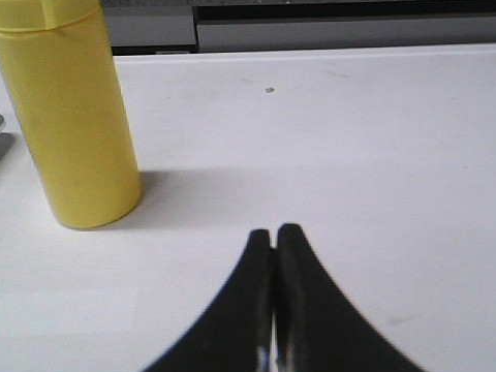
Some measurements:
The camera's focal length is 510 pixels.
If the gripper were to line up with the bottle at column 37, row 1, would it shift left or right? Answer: Left.
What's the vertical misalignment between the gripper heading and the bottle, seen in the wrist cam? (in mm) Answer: 39 millimeters up.
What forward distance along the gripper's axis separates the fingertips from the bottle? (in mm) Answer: About 167 millimeters.
